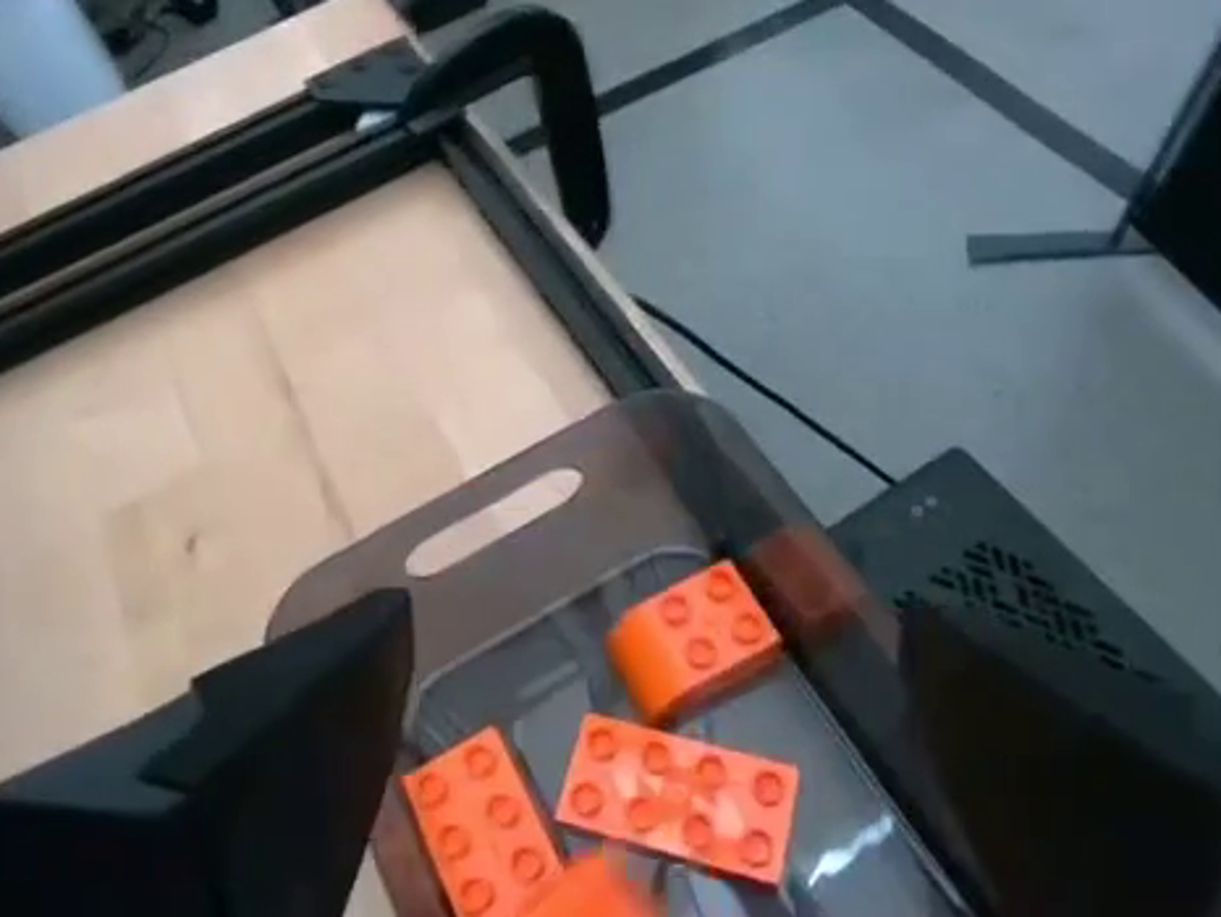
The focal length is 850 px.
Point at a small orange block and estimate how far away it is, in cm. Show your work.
Location: (685, 797)
Opposite edges: (568, 768), (791, 827)
Size in pixels = sqrt((791 - 568)^2 + (827 - 768)^2) = 231 px
Real size ≈ 6.3 cm
Distance = focal length * real size / size in pixels = 850 * 6.3 / 231 = 23.2 cm
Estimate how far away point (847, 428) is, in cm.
125.7
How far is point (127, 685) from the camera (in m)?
0.309
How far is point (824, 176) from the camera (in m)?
1.529
